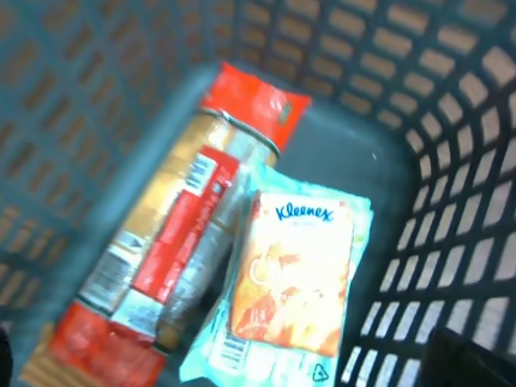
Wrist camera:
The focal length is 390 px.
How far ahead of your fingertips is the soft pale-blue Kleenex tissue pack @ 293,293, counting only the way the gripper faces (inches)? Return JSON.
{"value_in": 3.2}
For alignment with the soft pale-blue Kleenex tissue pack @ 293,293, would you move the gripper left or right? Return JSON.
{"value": "right"}
